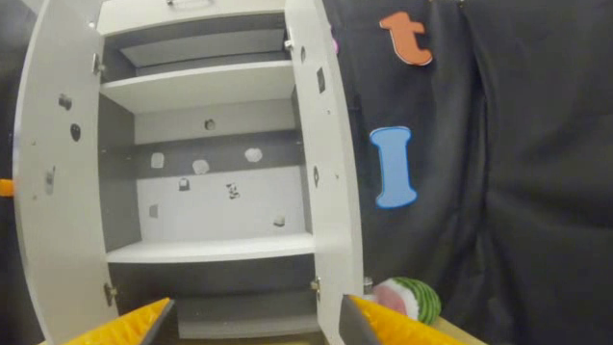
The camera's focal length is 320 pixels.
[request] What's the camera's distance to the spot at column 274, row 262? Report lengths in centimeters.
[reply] About 95.5cm.
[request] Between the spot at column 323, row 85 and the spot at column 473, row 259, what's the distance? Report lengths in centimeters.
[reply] Roughly 108.6cm.
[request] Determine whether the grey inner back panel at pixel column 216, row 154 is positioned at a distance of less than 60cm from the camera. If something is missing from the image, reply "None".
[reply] nope
